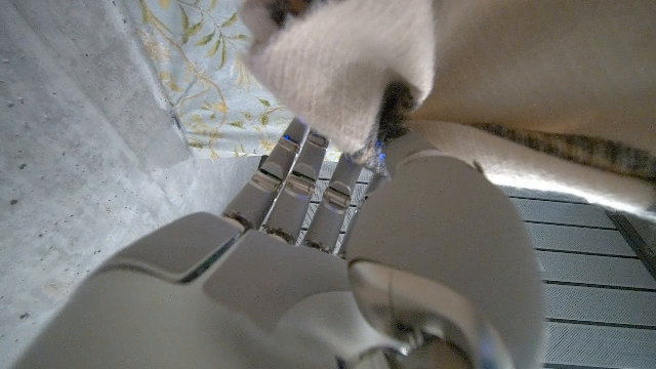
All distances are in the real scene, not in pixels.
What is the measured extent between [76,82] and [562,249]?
2363 millimetres

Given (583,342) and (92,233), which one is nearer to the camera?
(92,233)

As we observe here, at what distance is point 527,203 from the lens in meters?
1.70

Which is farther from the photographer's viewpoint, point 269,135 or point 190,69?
point 269,135

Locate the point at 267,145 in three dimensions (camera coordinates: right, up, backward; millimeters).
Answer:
(-224, 150, -780)

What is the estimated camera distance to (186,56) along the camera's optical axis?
58.4 cm

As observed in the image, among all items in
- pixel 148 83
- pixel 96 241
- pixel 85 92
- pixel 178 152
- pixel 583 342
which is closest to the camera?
pixel 85 92

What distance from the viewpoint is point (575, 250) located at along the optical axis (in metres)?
1.52

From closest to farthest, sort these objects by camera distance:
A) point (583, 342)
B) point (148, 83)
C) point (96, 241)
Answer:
point (96, 241), point (148, 83), point (583, 342)

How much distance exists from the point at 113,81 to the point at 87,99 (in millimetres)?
77

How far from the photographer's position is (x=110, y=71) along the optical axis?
1.713ft

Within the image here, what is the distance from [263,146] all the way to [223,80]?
21.9 cm

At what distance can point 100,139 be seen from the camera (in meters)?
0.52

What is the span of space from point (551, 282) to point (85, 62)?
2177mm

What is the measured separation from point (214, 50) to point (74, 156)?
1.204ft

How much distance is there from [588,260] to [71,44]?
249.7 cm

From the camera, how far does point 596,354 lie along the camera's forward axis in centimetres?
117.5

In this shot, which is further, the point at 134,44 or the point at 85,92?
the point at 134,44

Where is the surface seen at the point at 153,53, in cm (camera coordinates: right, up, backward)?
(-45.9, 32.9, -58.5)

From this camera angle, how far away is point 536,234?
5.163ft

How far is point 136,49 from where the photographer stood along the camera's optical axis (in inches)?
22.68

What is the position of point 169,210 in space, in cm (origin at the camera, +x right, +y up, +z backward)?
(-55.1, -5.7, -77.2)

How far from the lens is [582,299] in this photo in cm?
132.8
